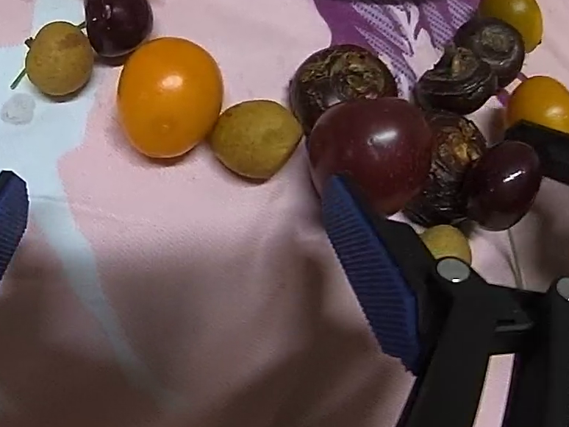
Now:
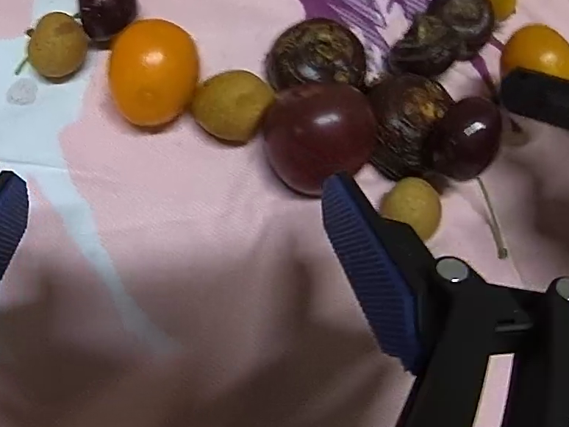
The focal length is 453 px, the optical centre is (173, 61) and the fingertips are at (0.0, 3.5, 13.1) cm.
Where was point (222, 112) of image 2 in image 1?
[246, 148]
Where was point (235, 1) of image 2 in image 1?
[256, 19]
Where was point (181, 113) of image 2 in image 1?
[199, 144]
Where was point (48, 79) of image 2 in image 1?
[47, 96]
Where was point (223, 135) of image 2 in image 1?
[246, 172]
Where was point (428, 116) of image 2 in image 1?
[462, 158]
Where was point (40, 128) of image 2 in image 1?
[37, 153]
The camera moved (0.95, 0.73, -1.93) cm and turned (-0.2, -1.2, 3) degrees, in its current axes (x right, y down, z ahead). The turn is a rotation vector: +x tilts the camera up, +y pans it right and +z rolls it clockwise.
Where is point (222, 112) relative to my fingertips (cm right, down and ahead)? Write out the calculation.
In image 1: (246, 148)
Lens distortion: small
Corrected for the turn = (246, 148) rotated by (0.2, 1.2, -3) degrees = (260, 142)
Parallax in x = 260 - 222 = 38 px
Pixels from centre = 260 - 173 = 87 px
Depth = (focal length * move right - pixels from centre * move ahead) / parallax = (453 * 0.95 - 87 * (-1.93)) / 38 = (430.35 - (-167.91)) / 38 = 598.26 / 38 = 15.7 cm
Right of the camera = (x - centre x) * depth / focal length = (222 - 173) * 15.7 / 453 = 1.7 cm
Down from the camera = (y - centre y) * depth / focal length = (112 - 61) * 15.7 / 453 = 1.8 cm
Offset = (right, down, depth) - fingertips = (1.7, 1.8, 15.7) - (0.0, 3.5, 13.1) = (1.7, -1.7, 2.6) cm
Would closing now pinch that exact spot? no
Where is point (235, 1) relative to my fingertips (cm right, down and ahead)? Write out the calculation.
In image 1: (256, 19)
Lens distortion: small
Corrected for the turn = (256, 19) rotated by (0.2, 1.2, -3) degrees = (264, 13)
Parallax in x = 264 - 235 = 29 px
Pixels from centre = 264 - 173 = 91 px
Depth = (focal length * move right - pixels from centre * move ahead) / parallax = (453 * 0.95 - 91 * (-1.93)) / 29 = (430.35 - (-175.63)) / 29 = 605.98 / 29 = 20.9 cm
Right of the camera = (x - centre x) * depth / focal length = (235 - 173) * 20.9 / 453 = 2.9 cm
Down from the camera = (y - centre y) * depth / focal length = (1 - 61) * 20.9 / 453 = -2.8 cm
Offset = (right, down, depth) - fingertips = (2.9, -2.8, 20.9) - (0.0, 3.5, 13.1) = (2.9, -6.3, 7.8) cm
Would closing now pinch that exact spot? no
